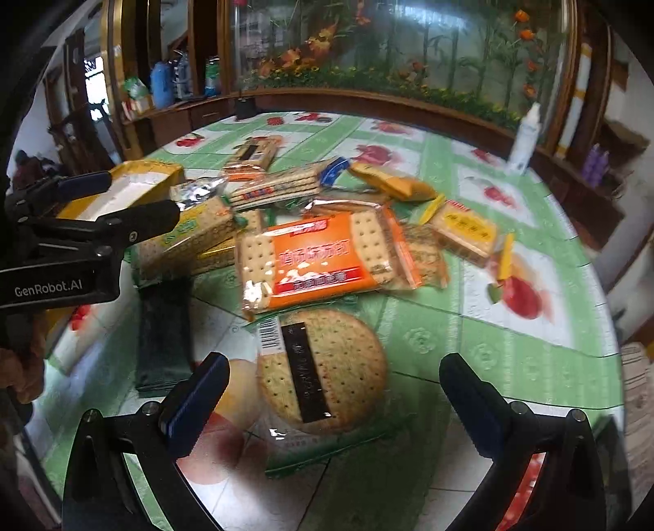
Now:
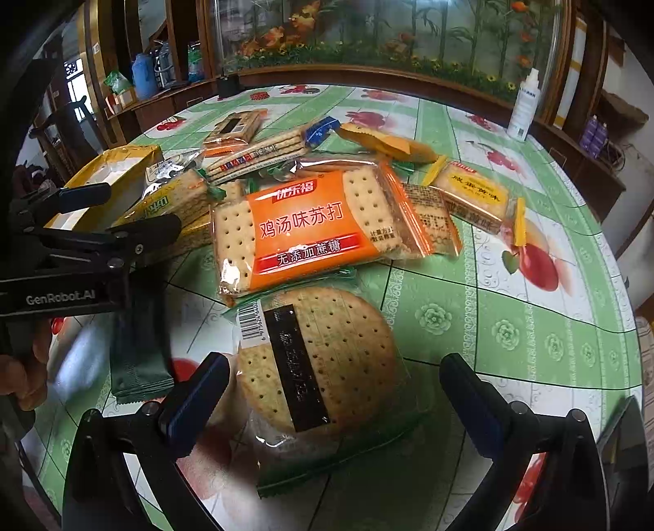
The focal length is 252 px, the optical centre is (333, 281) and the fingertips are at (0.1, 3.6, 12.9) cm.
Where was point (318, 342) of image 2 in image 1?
[324, 353]
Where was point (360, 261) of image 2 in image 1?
[361, 290]
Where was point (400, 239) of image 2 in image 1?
[395, 273]
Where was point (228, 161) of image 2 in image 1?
[250, 191]
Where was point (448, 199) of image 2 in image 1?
[441, 236]
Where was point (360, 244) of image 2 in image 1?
[362, 276]
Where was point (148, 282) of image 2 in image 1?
[175, 294]
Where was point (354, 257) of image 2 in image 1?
[356, 286]
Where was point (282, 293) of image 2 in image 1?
[295, 313]
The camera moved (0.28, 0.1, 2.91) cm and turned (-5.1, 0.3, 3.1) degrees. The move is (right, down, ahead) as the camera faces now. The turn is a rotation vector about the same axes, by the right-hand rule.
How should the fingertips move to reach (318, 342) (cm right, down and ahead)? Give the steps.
Match in image 1: (324, 353)
Lens distortion: too large to triangulate
Estimated depth ≈ 11.1 cm
Right of the camera = (x - centre x) × depth / focal length = (318 - 333) × 11.1 / 252 = -0.7 cm
Down from the camera = (y - centre y) × depth / focal length = (342 - 281) × 11.1 / 252 = 2.7 cm
From the fingertips = (right, down, depth) - fingertips = (-0.7, 2.7, 11.1) - (0.1, 3.6, 12.9) = (-0.8, -0.9, -1.8) cm
Between the fingers? maybe
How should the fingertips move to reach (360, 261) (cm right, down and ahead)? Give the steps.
Match in image 1: (361, 290)
Lens distortion: small
With the camera's turn undone = (361, 290) rotated by (5.1, -0.3, -3.1) degrees = (360, 266)
Parallax in y = 266 - 261 = 5 px, too small to triangulate
Estimated depth ≈ 13.2 cm
Right of the camera = (x - centre x) × depth / focal length = (360 - 333) × 13.2 / 252 = 1.4 cm
Down from the camera = (y - centre y) × depth / focal length = (261 - 281) × 13.2 / 252 = -1.0 cm
From the fingertips = (right, down, depth) - fingertips = (1.4, -1.0, 13.2) - (0.1, 3.6, 12.9) = (1.3, -4.6, 0.3) cm
Between the fingers? no
